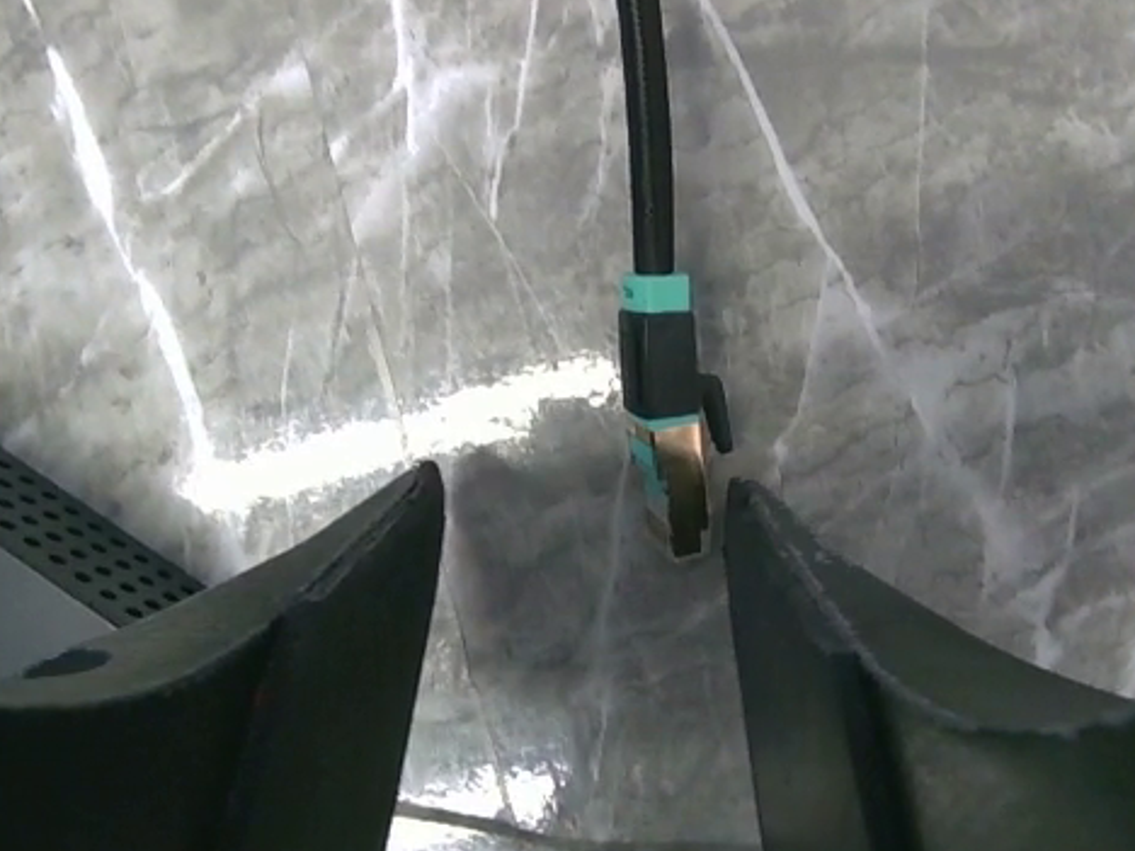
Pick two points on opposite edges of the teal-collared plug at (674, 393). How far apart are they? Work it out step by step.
Actual span ≈ 4.3 cm
Opposite edges: (660, 275), (695, 554)
Span in pixels = √((695 − 660)² + (554 − 275)²) = 281 px
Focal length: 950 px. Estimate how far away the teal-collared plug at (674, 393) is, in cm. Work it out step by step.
Distance = focal length × actual span / span in pixels = 950 × 4.3 / 281 = 14.5 cm
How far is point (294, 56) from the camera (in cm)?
16.1
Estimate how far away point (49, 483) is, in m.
0.17
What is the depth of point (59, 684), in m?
0.07
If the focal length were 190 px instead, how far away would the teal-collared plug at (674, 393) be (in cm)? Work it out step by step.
Distance = focal length × actual span / span in pixels = 190 × 4.3 / 281 = 2.9 cm
